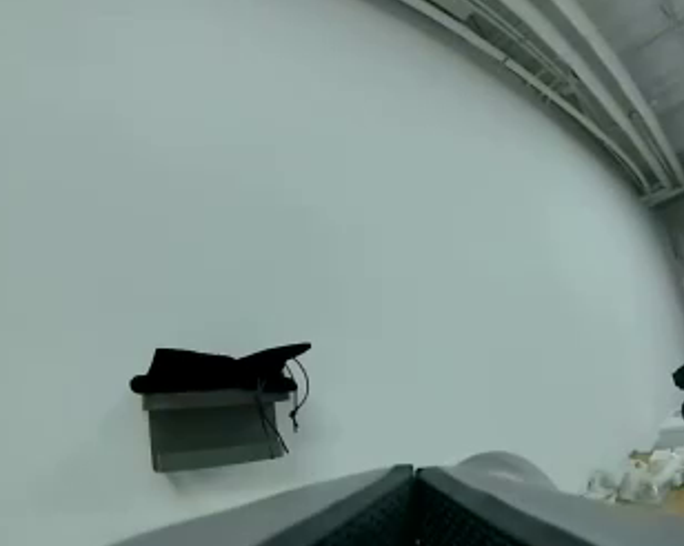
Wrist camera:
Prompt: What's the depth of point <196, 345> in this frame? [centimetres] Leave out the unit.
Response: 47.3

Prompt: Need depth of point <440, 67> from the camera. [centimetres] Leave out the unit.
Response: 123.6

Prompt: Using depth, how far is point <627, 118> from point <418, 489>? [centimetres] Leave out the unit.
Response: 283.0

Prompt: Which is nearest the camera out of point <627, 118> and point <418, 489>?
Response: point <418, 489>

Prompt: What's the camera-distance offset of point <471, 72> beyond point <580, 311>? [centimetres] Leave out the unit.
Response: 37.0

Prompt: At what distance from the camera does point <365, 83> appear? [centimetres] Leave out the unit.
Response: 92.9

